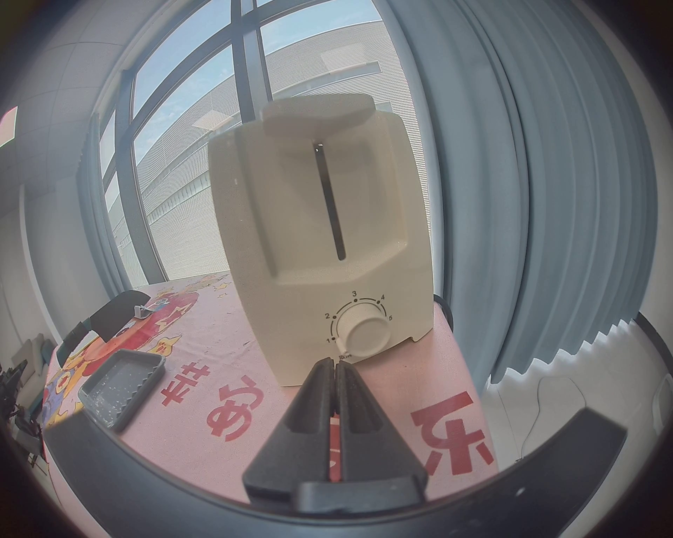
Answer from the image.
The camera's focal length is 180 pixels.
Q: Planning a pinch grasp: is the round dial at (363, 329) narrower than the 1.8 centimeters finger gap?
[A] No [B] Yes
A: [A] No
